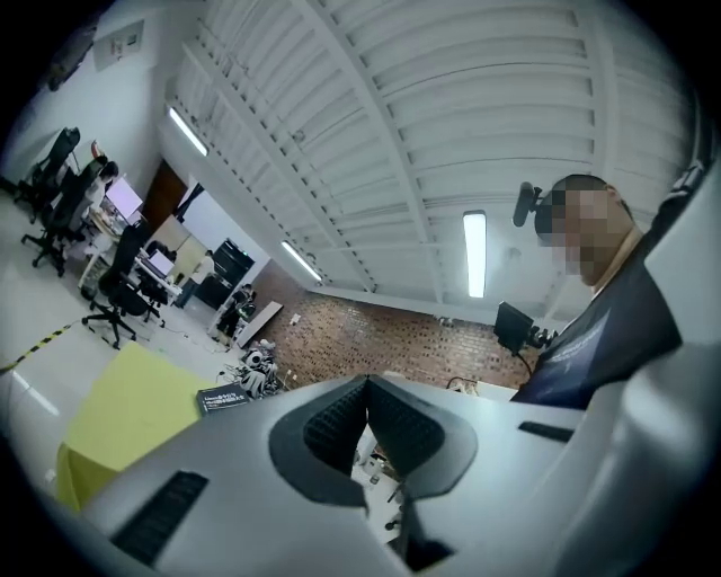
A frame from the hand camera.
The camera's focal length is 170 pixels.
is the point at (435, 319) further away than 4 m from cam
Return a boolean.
True
